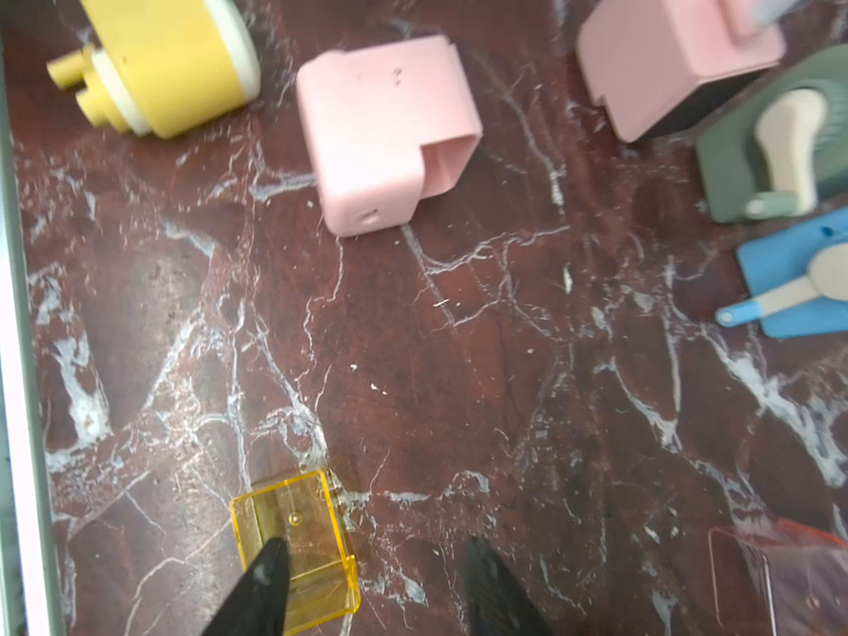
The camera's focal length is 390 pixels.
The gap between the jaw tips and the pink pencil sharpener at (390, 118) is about 162 mm.
